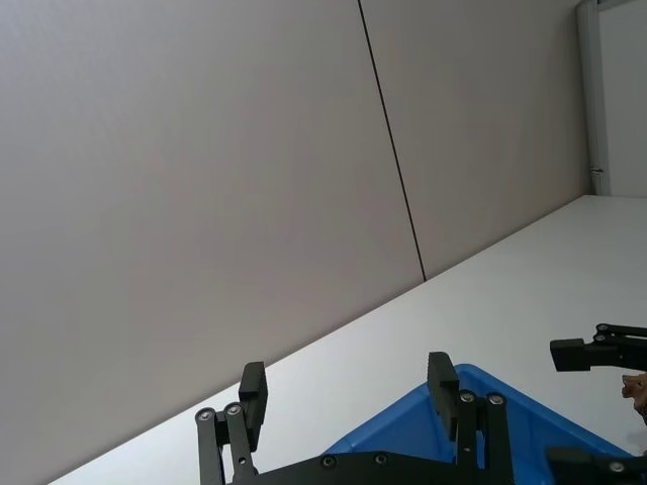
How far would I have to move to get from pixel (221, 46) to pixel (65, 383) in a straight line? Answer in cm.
41.7
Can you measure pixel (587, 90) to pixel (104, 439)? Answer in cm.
92.4
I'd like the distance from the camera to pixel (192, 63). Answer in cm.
45.0
